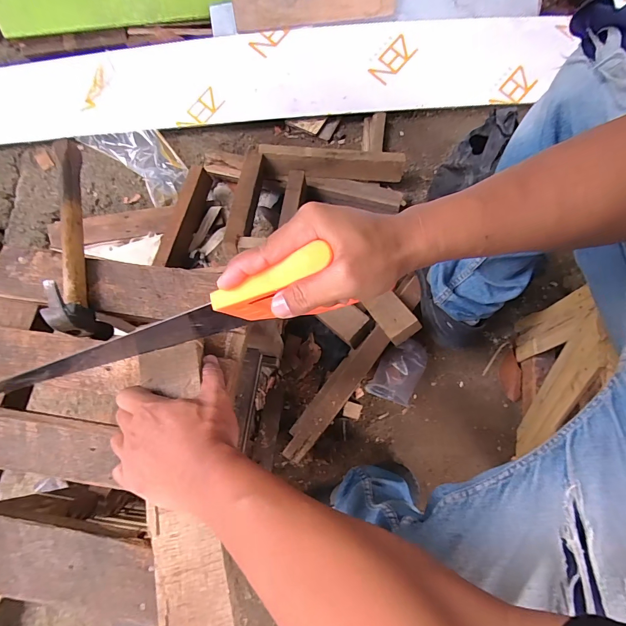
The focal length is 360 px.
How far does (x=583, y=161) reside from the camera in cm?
25.1

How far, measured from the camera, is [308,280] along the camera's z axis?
239 mm

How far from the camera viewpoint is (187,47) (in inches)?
36.83

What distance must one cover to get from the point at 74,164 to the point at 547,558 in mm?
606

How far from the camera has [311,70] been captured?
93.7 cm

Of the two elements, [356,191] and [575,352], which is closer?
[575,352]

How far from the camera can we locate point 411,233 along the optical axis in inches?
9.93

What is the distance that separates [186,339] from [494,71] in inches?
43.37

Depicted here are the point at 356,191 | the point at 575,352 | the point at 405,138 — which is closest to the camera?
the point at 575,352

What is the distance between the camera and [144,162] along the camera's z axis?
0.90 meters

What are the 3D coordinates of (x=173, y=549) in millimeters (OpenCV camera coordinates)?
(-120, 202, 302)

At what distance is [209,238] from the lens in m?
0.87

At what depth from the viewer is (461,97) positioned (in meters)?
0.96

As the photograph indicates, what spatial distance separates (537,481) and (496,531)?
6.4 cm

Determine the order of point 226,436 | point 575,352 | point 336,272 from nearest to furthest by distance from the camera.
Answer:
point 336,272, point 226,436, point 575,352

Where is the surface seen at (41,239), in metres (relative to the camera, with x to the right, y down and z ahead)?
(-0.654, -0.176, 0.866)

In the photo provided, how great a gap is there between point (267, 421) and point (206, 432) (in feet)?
1.39

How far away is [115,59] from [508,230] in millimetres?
1086

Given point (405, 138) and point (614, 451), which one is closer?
point (614, 451)

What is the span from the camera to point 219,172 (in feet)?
2.90

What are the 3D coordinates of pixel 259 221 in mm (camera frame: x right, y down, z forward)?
(-135, -228, 896)

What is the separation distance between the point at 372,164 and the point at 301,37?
421mm

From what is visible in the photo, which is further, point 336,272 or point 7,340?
point 7,340
